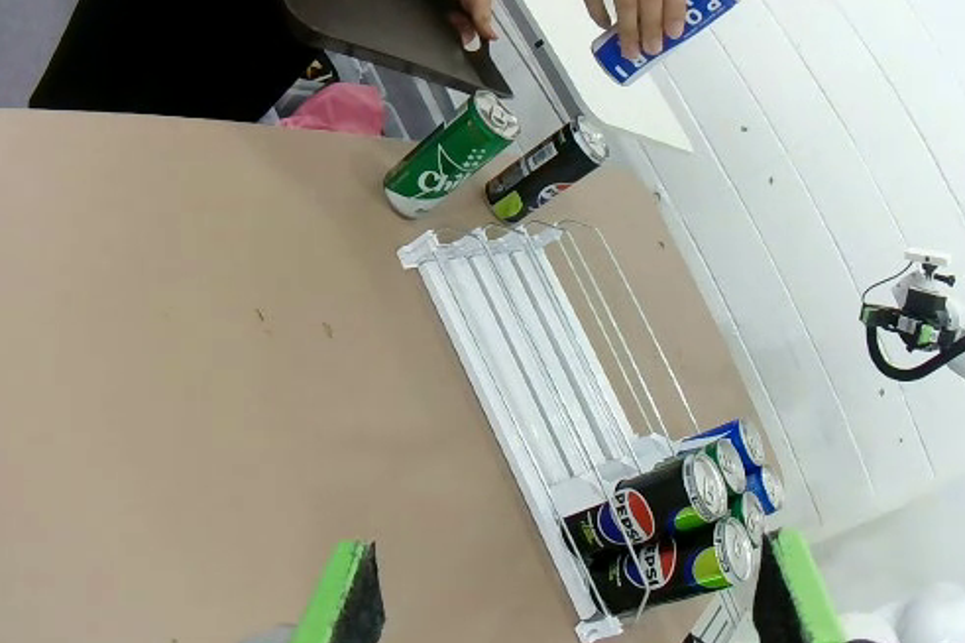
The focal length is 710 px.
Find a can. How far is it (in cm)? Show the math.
Position in the image: (484, 126)
Opposite edges: (431, 135), (467, 176)
Size in pixels = √((467 − 431)² + (176 − 135)²) = 55 px
True size ≈ 4.7 cm
Distance = focal length × true size / size in pixels = 710 × 4.7 / 55 = 60.7 cm
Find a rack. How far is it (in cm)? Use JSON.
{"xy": [539, 311], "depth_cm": 72.9}
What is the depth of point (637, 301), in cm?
93.3
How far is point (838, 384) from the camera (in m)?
1.820
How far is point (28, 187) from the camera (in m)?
0.379
